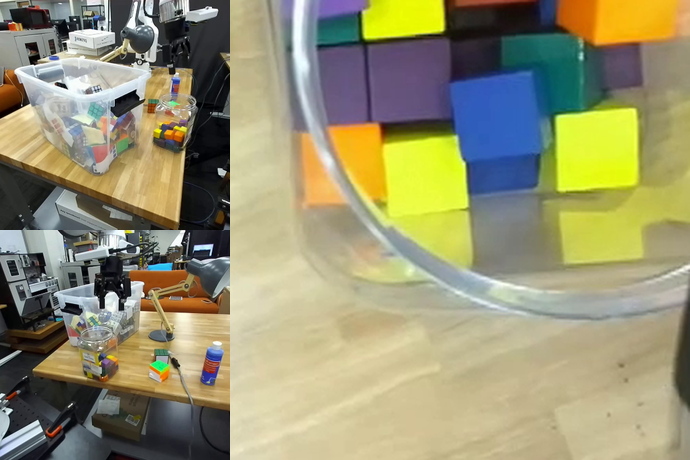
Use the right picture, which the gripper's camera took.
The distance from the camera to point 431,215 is 38.0cm.
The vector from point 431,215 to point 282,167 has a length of 7.3cm.
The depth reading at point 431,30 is 36.2cm.
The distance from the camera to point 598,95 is 38.9cm.
